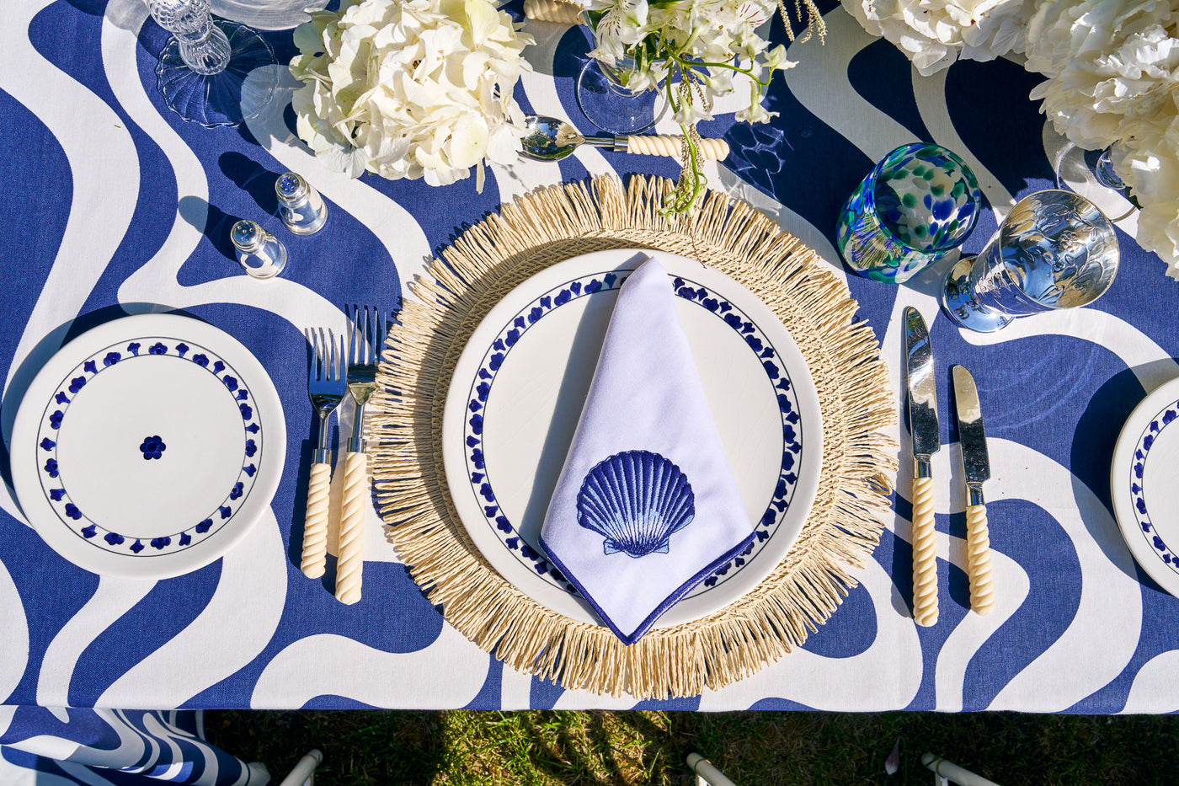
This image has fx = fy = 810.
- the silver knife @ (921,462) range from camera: 60.1 centimetres.
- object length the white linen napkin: 25.8 centimetres.
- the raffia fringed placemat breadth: 37.8 centimetres.
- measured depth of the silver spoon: 62.4 centimetres.
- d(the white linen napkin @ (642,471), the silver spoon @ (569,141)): 26.2 centimetres.
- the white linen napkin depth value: 55.0 centimetres.
